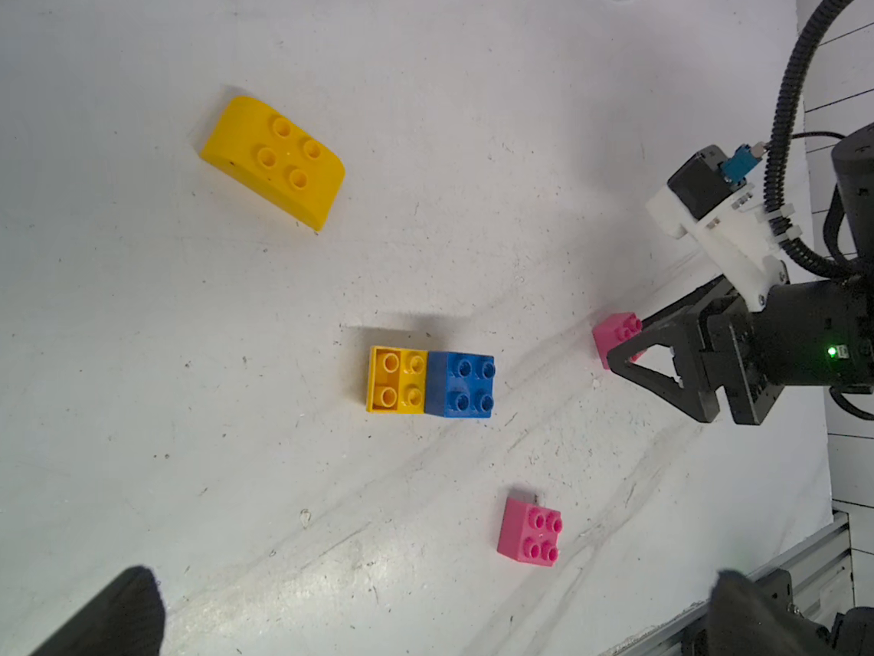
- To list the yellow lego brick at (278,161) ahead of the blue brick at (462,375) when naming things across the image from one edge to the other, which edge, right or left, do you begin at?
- Left
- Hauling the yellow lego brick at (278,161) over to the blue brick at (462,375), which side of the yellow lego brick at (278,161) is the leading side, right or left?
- Right
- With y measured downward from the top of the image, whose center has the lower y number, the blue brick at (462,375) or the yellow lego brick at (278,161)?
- The yellow lego brick
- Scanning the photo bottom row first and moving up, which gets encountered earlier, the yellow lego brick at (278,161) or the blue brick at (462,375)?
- The blue brick
